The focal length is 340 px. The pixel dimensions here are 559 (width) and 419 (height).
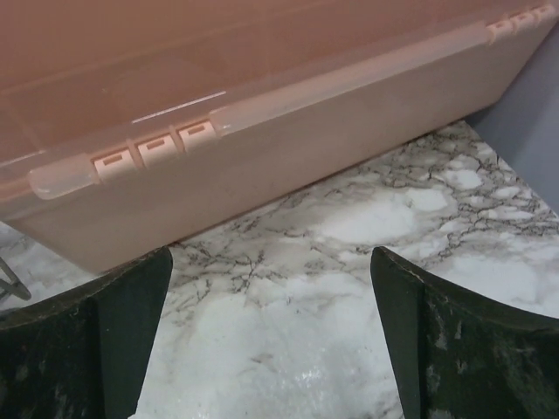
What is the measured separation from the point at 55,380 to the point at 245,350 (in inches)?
5.84

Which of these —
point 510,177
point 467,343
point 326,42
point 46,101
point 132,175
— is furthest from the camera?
point 510,177

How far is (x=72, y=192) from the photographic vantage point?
14.8 centimetres

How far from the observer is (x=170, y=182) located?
183mm

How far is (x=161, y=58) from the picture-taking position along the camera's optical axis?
14.7 centimetres

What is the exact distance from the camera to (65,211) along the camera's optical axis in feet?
0.531

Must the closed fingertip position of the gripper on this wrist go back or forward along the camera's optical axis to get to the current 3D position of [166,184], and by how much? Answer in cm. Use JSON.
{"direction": "forward", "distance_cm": 3.3}

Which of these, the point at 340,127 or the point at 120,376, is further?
the point at 340,127

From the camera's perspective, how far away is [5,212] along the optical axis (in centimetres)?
14.7

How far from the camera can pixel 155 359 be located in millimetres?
211

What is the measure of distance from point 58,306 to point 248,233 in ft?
0.596

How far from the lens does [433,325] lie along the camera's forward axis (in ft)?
0.285

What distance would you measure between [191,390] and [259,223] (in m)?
0.123

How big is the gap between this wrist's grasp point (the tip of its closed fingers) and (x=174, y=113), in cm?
8.2

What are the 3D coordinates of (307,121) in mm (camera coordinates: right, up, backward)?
(15, 53, -200)

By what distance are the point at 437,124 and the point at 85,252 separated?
29.3 cm

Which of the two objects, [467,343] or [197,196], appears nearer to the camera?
[467,343]

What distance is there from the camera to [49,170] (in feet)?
0.480

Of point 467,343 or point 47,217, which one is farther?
point 47,217

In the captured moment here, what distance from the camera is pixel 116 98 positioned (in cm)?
14.7

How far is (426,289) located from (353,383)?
0.132m

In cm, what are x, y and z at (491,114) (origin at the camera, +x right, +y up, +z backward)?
(21.4, 10.0, -34.7)

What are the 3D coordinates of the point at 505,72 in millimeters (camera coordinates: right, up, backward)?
(184, 115, -279)

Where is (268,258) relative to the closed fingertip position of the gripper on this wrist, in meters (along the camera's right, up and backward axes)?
(-0.004, -0.015, -0.101)

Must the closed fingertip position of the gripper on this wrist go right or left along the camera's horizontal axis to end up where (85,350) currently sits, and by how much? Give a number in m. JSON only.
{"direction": "left", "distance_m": 0.044}

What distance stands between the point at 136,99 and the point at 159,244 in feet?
0.367

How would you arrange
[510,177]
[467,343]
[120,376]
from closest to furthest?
[467,343]
[120,376]
[510,177]
